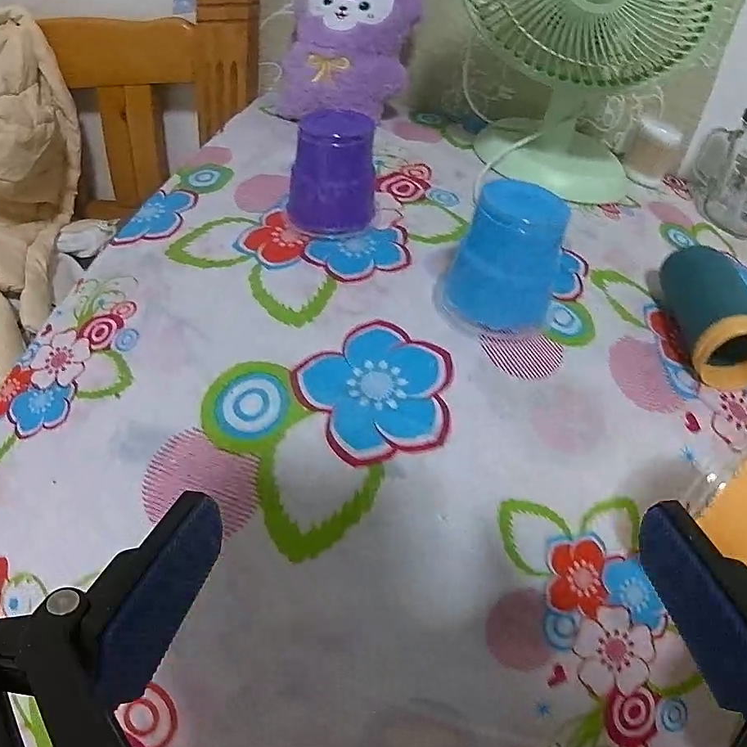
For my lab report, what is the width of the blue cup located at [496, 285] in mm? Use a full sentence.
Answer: The real-world width of the blue cup located at [496, 285] is close to 57 millimetres.
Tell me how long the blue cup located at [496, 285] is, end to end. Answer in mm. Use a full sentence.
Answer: The estimated length of the blue cup located at [496, 285] is 92 millimetres.
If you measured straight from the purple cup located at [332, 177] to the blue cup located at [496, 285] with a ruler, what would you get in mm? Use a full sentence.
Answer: The real-world distance between the purple cup located at [332, 177] and the blue cup located at [496, 285] is approximately 135 millimetres.
